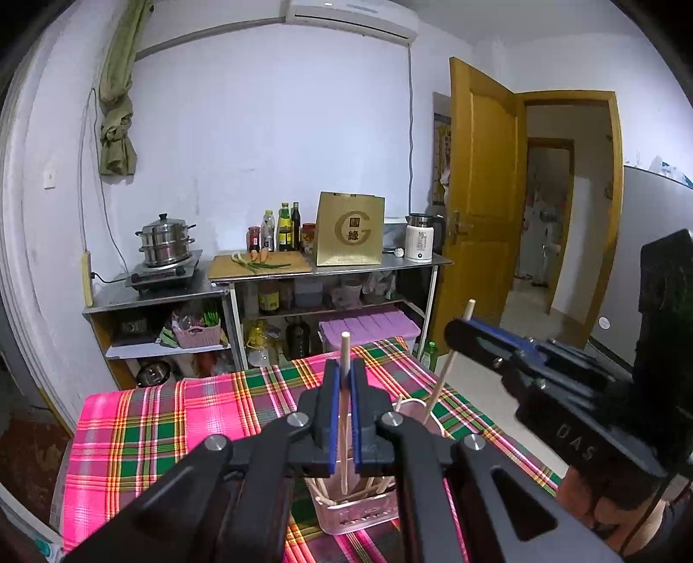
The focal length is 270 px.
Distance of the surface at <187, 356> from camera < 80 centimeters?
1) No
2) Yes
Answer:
1
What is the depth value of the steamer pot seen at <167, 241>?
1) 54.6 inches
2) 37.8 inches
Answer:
2
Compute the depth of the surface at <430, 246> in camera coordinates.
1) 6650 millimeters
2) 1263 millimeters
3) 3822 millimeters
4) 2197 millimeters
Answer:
2
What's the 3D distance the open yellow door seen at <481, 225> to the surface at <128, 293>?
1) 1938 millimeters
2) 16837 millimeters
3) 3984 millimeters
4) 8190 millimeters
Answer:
1
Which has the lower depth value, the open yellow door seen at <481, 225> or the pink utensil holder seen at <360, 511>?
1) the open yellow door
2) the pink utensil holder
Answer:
2
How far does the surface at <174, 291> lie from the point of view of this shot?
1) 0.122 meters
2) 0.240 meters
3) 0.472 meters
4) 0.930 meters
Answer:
4
